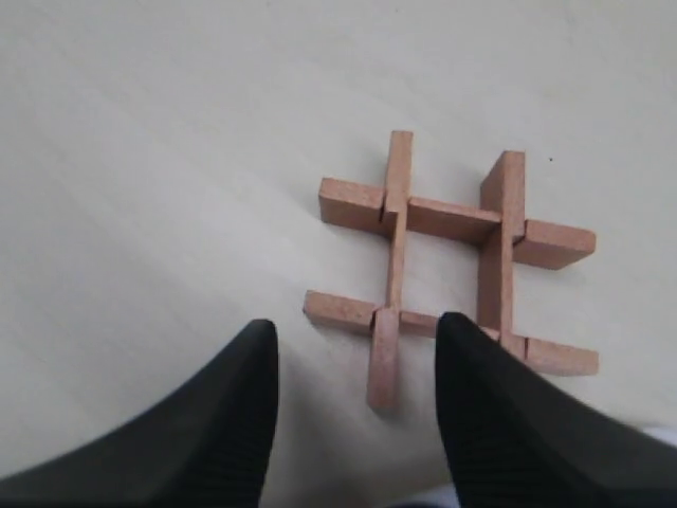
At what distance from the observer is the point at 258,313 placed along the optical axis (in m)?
0.16

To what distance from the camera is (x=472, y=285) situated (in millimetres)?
159

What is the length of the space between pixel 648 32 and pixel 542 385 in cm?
16.2

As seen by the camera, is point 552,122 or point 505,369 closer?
point 505,369

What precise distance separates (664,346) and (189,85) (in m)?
0.17

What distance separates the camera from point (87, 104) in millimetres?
179

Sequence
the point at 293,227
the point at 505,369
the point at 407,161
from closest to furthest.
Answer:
the point at 505,369, the point at 407,161, the point at 293,227

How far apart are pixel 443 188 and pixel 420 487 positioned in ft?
0.29

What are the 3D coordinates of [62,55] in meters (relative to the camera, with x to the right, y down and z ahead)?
(-0.097, -0.063, 0.185)

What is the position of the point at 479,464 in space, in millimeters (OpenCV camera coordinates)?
(24, 39, 88)

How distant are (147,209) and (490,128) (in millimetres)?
116

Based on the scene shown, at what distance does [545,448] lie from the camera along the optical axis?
0.06m

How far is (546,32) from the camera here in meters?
0.19

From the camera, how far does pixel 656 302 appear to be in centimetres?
15.8

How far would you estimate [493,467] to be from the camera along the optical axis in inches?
3.17

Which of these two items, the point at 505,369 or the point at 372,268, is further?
the point at 372,268

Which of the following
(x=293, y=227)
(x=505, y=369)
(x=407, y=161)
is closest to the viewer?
(x=505, y=369)

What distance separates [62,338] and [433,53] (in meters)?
0.15

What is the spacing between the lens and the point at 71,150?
6.85 inches

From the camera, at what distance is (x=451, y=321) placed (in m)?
0.11

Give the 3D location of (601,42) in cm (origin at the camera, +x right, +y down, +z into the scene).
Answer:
(9.3, -6.7, 18.6)

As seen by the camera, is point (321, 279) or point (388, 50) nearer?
point (321, 279)

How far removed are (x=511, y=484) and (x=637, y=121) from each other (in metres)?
0.15
